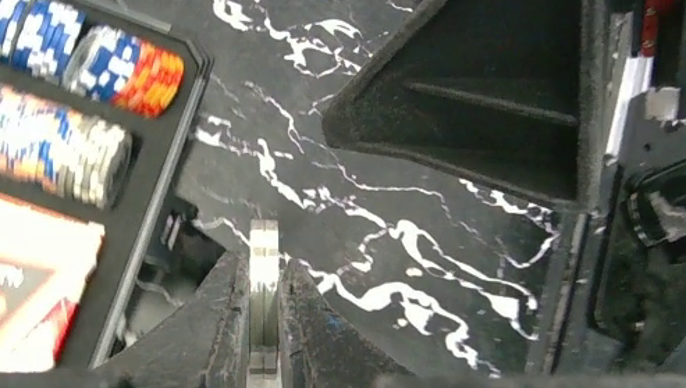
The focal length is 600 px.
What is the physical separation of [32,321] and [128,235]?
5.7 centimetres

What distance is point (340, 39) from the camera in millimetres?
414

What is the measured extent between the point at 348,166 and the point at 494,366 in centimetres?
15.1

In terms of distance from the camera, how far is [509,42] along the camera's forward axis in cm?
14.1

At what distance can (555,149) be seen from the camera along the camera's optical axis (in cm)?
15.3

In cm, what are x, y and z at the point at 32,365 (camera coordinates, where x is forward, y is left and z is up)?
(23.0, 12.6, -7.0)

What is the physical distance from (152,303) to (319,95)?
0.171 meters

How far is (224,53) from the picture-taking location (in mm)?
378

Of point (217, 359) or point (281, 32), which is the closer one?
point (217, 359)

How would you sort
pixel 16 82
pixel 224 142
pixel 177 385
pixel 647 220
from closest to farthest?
1. pixel 177 385
2. pixel 16 82
3. pixel 224 142
4. pixel 647 220

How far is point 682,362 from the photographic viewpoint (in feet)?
1.391

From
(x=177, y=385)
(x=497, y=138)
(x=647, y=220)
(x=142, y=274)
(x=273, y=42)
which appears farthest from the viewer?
(x=647, y=220)

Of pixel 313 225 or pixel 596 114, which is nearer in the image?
pixel 596 114

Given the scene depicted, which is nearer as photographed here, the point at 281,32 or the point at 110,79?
the point at 110,79

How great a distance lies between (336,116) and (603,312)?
0.305m

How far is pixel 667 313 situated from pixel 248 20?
0.339 meters

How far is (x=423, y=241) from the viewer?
1.266 feet

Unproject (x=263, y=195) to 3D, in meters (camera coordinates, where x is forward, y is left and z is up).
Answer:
(0.357, 0.048, -0.001)

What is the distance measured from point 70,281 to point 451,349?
0.226 m

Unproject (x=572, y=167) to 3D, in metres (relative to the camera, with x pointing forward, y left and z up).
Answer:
(0.152, -0.055, 0.006)

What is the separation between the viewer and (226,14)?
0.388 metres

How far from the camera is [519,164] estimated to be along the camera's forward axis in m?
0.158

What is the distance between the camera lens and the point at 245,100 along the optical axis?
1.222 feet
